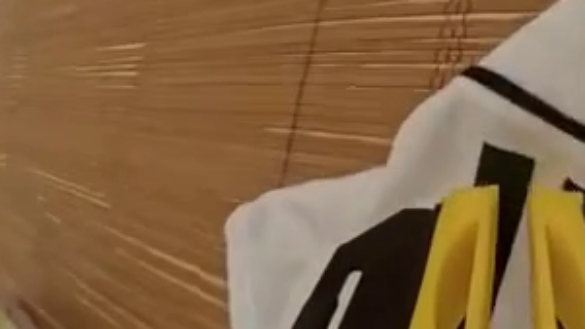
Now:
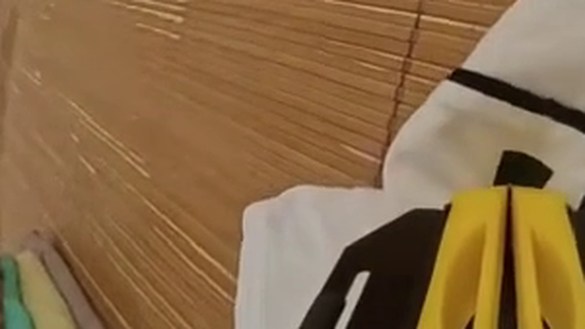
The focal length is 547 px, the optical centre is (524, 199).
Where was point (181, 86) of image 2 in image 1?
[139, 124]
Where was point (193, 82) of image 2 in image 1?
[150, 118]
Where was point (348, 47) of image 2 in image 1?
[272, 59]
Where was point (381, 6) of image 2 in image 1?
[295, 26]
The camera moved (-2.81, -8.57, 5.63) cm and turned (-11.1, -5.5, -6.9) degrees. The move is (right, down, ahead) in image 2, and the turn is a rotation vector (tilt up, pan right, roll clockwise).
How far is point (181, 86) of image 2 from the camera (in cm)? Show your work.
Match in image 1: (139, 124)
Lens distortion: too large to triangulate
Depth ≈ 29.6 cm
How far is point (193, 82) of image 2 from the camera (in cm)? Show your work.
Match in image 1: (150, 118)
Lens distortion: too large to triangulate
Depth ≈ 28.8 cm
